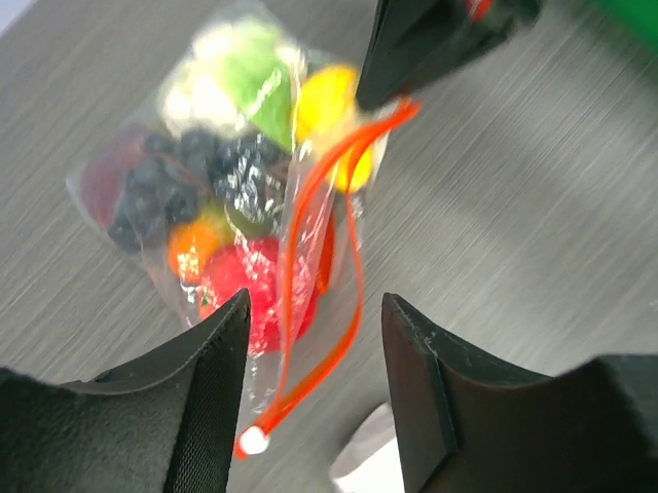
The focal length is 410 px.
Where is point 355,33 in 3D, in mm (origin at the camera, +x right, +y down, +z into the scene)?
(22, -191, 356)

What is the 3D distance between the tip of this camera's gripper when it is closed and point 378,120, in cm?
12.6

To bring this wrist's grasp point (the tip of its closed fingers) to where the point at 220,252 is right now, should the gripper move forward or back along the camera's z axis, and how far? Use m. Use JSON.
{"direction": "forward", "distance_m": 0.121}

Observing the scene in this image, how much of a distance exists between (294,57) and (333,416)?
0.891 feet

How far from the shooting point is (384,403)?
1.015 ft

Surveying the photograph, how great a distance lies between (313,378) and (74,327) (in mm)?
211

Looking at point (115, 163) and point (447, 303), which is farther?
point (115, 163)

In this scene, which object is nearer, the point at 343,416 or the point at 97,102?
the point at 343,416

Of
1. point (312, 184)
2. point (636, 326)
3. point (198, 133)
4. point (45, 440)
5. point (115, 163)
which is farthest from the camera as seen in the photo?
point (115, 163)

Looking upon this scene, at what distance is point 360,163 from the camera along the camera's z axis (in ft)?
0.762

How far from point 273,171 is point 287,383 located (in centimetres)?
16.8

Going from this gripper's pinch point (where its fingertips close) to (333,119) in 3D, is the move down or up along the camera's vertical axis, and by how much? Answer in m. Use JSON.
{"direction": "up", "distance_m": 0.096}

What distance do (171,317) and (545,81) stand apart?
371mm

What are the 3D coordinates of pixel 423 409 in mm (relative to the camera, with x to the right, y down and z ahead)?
(20, 34, 84)

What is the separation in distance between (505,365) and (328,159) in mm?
166

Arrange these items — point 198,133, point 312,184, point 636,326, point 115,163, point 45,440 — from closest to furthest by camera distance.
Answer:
1. point 45,440
2. point 312,184
3. point 198,133
4. point 636,326
5. point 115,163

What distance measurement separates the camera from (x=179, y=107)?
29.2 centimetres

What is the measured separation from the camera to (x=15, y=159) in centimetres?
37.1

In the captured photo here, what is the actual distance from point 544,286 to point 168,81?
1.212 ft

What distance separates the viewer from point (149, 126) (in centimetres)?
36.3

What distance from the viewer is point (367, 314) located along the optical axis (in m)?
0.323

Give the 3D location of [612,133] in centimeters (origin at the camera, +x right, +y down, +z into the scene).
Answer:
(23.0, -9.4, 32.5)

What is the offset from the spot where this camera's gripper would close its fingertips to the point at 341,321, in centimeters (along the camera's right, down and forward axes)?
(1.3, 4.1, 17.5)

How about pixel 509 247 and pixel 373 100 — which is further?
pixel 509 247

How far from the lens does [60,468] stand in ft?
0.136

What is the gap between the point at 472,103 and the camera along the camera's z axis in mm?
338

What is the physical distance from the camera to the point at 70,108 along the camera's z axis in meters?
0.373
